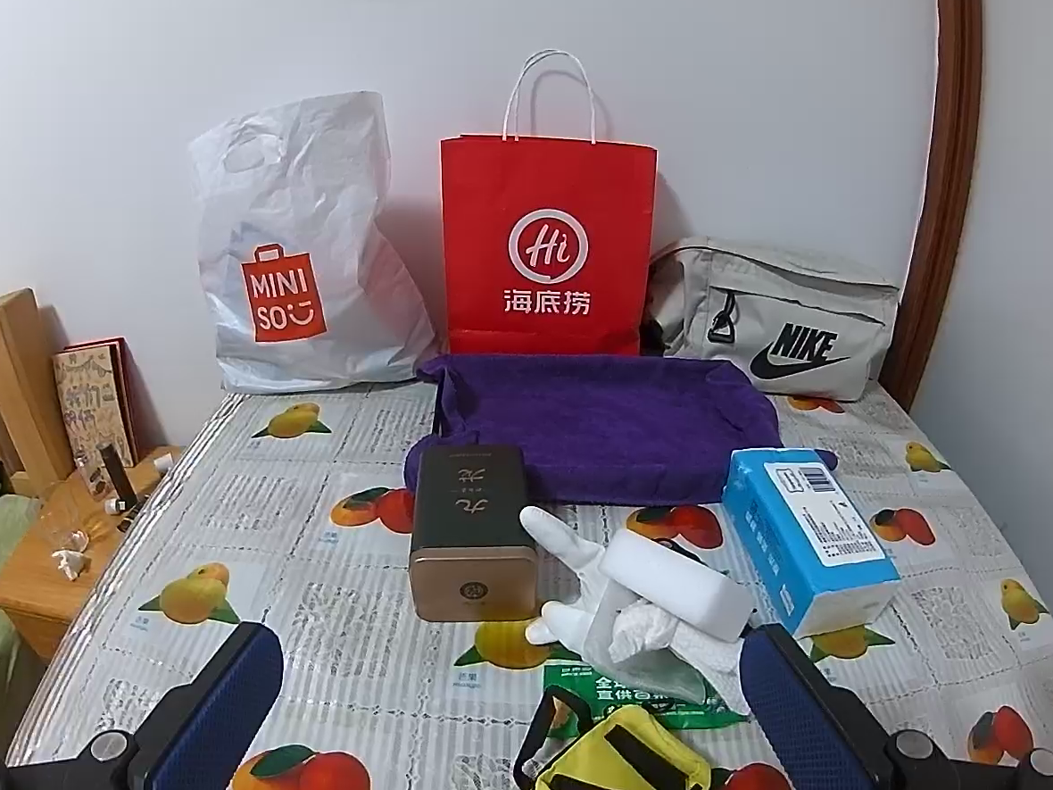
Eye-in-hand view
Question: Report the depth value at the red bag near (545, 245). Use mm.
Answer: 557 millimetres

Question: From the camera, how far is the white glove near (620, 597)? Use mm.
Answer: 316 millimetres

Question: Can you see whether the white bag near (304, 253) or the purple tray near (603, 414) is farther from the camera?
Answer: the purple tray

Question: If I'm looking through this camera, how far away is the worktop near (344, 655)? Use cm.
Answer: 33.5 centimetres

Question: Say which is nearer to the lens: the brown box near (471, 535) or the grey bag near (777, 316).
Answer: the brown box

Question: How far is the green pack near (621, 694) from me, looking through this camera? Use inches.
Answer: 12.0 inches

